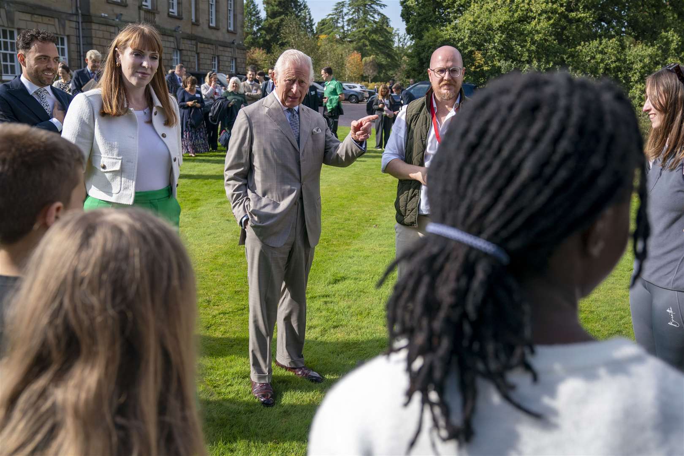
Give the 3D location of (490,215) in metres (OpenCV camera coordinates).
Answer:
(0.27, -0.02, 1.06)

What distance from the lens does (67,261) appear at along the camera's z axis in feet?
4.17

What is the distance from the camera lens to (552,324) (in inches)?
44.0

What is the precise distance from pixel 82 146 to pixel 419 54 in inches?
972

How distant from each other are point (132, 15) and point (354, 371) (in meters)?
35.8

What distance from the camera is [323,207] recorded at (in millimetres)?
10203

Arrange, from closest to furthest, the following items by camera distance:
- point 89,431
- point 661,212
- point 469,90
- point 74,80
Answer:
point 89,431 < point 661,212 < point 74,80 < point 469,90

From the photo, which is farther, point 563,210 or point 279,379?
point 279,379

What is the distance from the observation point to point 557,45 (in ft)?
65.2

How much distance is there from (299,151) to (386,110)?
1226 cm

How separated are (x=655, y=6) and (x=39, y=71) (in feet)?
79.6

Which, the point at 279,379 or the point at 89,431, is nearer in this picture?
the point at 89,431

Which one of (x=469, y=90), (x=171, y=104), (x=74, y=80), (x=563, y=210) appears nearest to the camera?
(x=563, y=210)

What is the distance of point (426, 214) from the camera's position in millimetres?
4281

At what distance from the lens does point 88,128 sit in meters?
3.66

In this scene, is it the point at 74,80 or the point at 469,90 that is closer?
the point at 74,80

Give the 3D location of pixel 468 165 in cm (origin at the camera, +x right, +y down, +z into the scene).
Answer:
(24, -12, 110)

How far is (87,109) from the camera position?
3639 millimetres

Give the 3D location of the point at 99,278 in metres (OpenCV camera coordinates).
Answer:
(-0.52, 0.11, 1.26)

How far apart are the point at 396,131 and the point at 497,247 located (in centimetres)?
355

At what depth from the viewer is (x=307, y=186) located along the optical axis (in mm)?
4152

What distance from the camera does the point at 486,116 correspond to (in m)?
1.10

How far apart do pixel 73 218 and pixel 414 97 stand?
1637cm
